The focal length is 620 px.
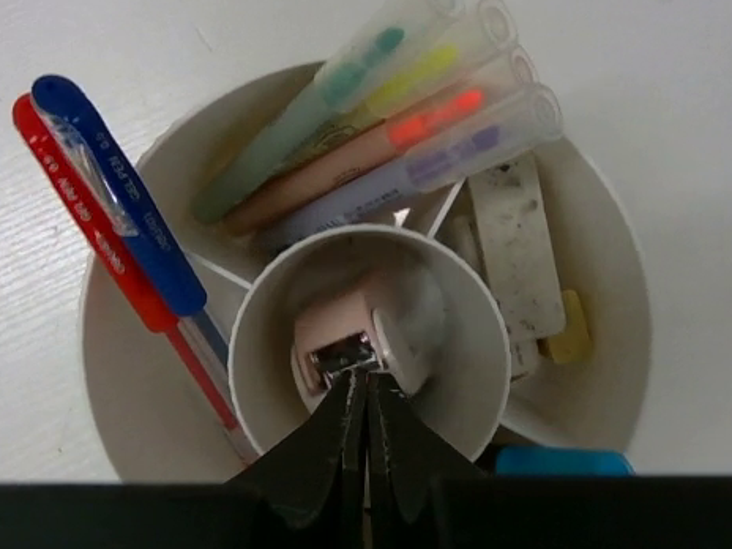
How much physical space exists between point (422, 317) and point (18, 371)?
174mm

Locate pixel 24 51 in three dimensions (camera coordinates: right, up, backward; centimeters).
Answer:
(-13.3, 8.7, -24.4)

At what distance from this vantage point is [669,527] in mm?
32

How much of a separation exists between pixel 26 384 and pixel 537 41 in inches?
9.70

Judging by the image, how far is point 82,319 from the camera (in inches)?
6.17

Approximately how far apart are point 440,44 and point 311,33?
0.12m

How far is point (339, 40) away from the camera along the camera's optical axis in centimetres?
24.5

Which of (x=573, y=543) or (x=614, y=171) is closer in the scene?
(x=573, y=543)

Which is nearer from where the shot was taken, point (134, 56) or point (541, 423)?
point (541, 423)

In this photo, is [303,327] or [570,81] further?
[570,81]

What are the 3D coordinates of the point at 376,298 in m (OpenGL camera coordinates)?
(0.003, -0.007, -0.171)

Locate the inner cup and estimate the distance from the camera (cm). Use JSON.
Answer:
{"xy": [485, 380], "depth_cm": 15.0}

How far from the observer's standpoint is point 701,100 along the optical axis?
24.8 centimetres

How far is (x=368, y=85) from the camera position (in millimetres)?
155

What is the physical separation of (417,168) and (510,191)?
1.37 inches

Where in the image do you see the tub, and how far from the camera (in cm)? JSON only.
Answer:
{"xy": [115, 373], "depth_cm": 16.2}

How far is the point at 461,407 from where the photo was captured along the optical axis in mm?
157

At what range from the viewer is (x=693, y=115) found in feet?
0.81

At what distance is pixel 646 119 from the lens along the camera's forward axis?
24.8cm
